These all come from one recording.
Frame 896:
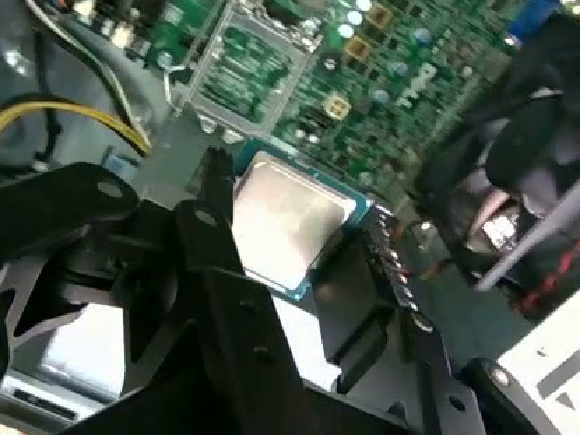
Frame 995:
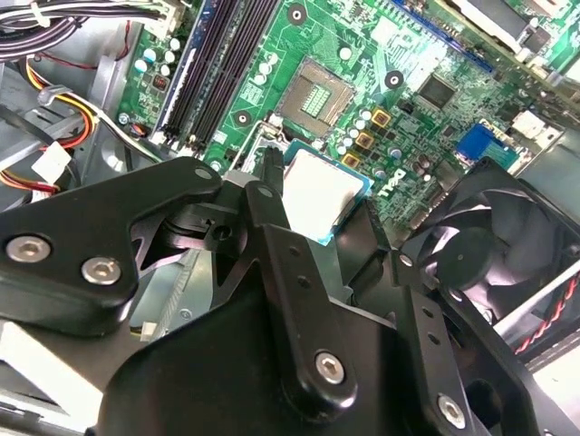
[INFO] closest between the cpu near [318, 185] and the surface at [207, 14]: the cpu near [318, 185]
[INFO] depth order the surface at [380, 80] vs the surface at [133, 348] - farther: the surface at [380, 80]
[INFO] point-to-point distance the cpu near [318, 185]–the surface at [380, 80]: 13 cm
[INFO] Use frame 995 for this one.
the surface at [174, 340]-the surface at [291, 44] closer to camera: the surface at [174, 340]
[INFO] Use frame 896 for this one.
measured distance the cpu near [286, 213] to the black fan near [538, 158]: 11 cm
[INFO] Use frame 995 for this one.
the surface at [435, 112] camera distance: 25 cm
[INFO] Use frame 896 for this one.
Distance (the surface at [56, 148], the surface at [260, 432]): 30 cm
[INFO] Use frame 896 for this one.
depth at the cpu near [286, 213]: 15 cm
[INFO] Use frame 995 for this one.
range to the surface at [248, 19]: 22 cm
